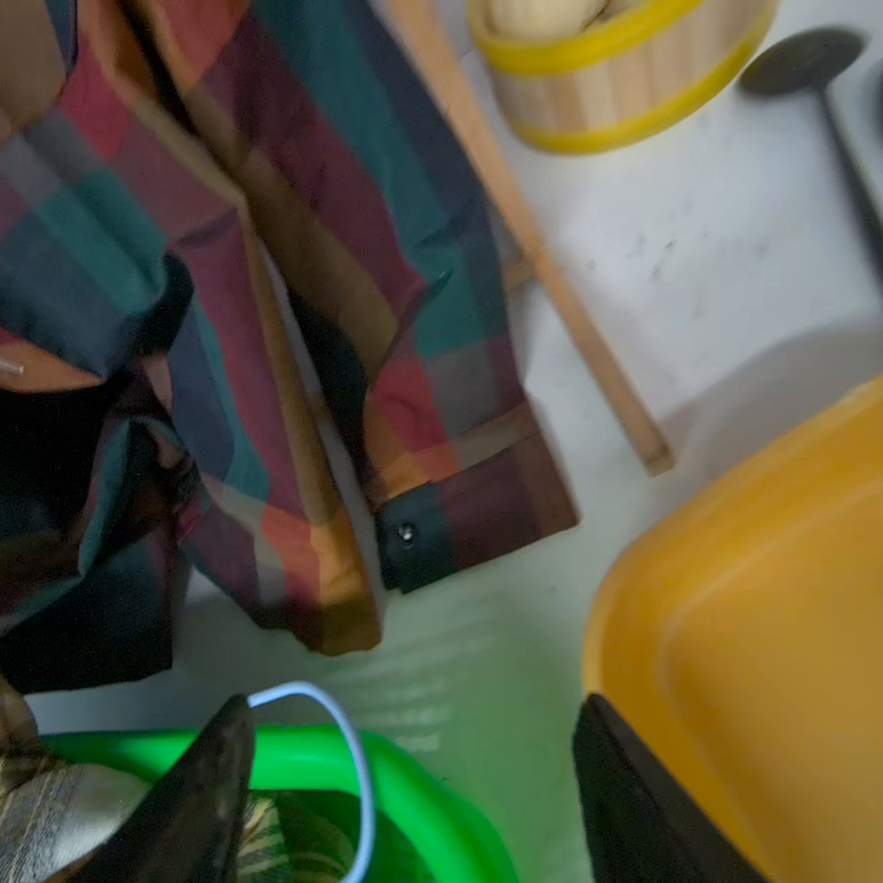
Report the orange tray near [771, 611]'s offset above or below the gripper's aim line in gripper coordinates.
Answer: You'd move 5.0 centimetres down.
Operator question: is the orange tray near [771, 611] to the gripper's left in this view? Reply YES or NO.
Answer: NO
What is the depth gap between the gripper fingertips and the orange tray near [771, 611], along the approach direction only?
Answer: Around 7.7 centimetres to go.
